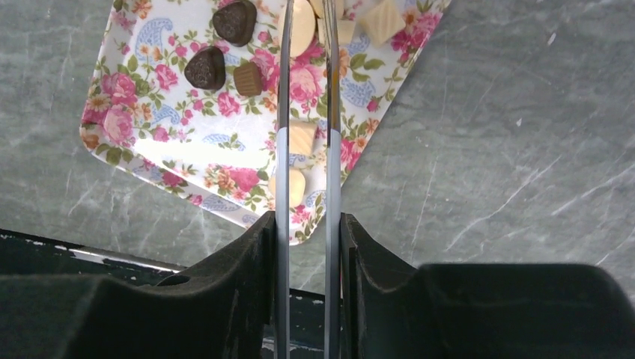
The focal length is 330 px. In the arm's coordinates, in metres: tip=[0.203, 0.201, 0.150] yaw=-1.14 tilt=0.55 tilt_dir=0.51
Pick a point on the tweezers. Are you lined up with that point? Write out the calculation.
Tweezers: at (283, 233)
Going straight down, the gripper lands at: (325, 149)
Offset right in the picture ≈ -0.008 m
Offset up in the picture ≈ 0.004 m
Picture right, in the arm's axes = (cos(yaw), sin(yaw)) = (cos(-1.14), sin(-1.14)) = (0.418, -0.909)
Picture up, in the arm's axes = (-sin(yaw), cos(yaw)) = (0.909, 0.418)
Move = offset right × picture right + offset up × picture up = -0.008 × (0.418, -0.909) + 0.004 × (0.909, 0.418) = (0.000, 0.009) m
New position = tip + move = (0.203, 0.201) + (0.000, 0.009) = (0.203, 0.210) m
Length of the move = √(0.000² + 0.009²) = 0.009 m
Lined up (within 0.02 m)? 0.009 < 0.02, so yes
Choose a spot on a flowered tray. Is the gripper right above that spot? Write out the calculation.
Flowered tray: at (146, 108)
Going straight down, the gripper lands at: (325, 149)
Offset right in the picture ≈ -0.150 m
Offset up in the picture ≈ 0.036 m
Picture right, in the arm's axes = (cos(yaw), sin(yaw)) = (cos(-1.14), sin(-1.14)) = (0.418, -0.909)
Picture up, in the arm's axes = (-sin(yaw), cos(yaw)) = (0.909, 0.418)
Move = offset right × picture right + offset up × picture up = -0.150 × (0.418, -0.909) + 0.036 × (0.909, 0.418) = (-0.030, 0.151) m
New position = tip + move = (0.203, 0.201) + (-0.030, 0.151) = (0.173, 0.352) m
Length of the move = √((-0.030)² + 0.151²) = 0.154 m
Lined up (within 0.02 m)? 0.154 ≥ 0.02, so no
